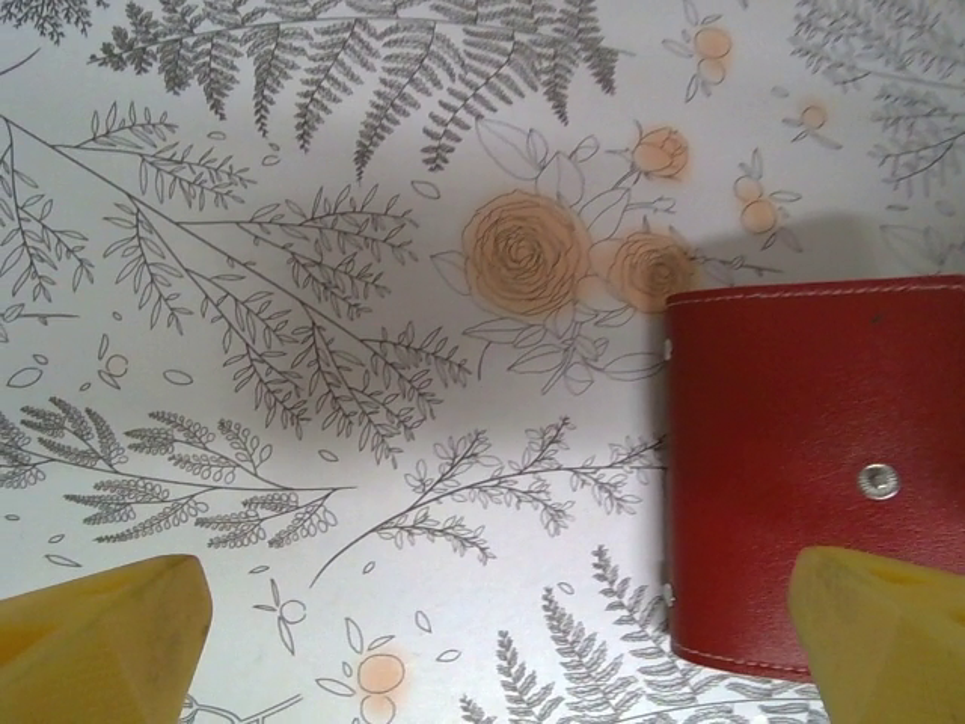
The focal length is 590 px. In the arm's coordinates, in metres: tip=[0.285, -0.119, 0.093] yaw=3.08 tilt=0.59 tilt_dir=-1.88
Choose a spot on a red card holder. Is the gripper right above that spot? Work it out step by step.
Red card holder: at (816, 395)
Where the gripper would land: (452, 513)
Error right in the picture ≈ 0.093 m
Error up in the picture ≈ 0.032 m
Picture right, in the arm's axes = (cos(yaw), sin(yaw)) = (cos(3.08), sin(3.08)) = (-0.998, 0.062)
Picture up, in the arm's axes = (-sin(yaw), cos(yaw)) = (-0.062, -0.998)
Move = error right · picture right + error up · picture up = 0.093 · (-0.998, 0.062) + 0.032 · (-0.062, -0.998) = (-0.095, -0.026) m
Goal = tip + move = (0.285, -0.119) + (-0.095, -0.026) = (0.190, -0.145) m
Distance to move = √((-0.095)² + (-0.026)²) = 0.098 m
Lined up (within 0.02 m)? 0.098 ≥ 0.02, so no
